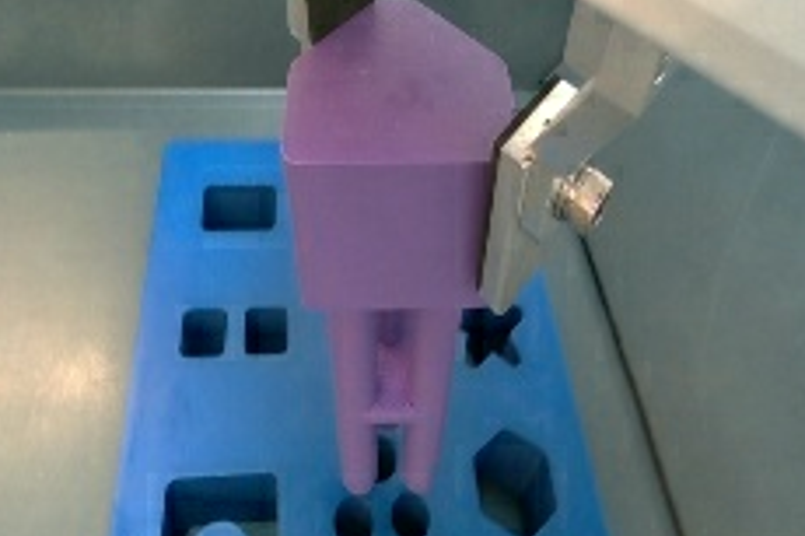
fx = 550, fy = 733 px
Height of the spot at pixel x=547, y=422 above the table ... 5.0 cm
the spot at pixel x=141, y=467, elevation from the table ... 5.0 cm
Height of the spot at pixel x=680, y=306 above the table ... 4.0 cm
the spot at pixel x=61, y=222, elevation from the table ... 0.0 cm
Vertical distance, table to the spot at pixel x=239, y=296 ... 5.1 cm
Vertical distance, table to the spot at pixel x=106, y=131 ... 0.0 cm
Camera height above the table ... 29.7 cm
